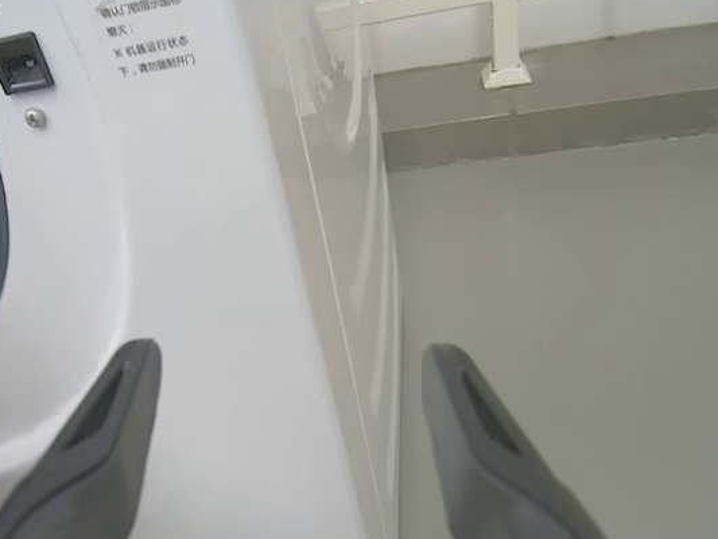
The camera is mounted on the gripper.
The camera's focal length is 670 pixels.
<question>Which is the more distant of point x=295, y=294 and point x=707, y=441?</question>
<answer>I think point x=707, y=441.</answer>
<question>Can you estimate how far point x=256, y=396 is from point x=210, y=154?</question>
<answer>About 12.9 cm, straight-line.</answer>
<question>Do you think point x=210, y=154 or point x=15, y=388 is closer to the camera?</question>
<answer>The nearer one is point x=210, y=154.</answer>
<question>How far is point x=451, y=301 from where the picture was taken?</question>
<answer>78.0 cm.</answer>
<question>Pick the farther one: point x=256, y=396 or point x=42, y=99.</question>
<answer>Point x=256, y=396, by depth.</answer>
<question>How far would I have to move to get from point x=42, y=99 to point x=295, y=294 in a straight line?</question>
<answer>roughly 12.7 cm</answer>
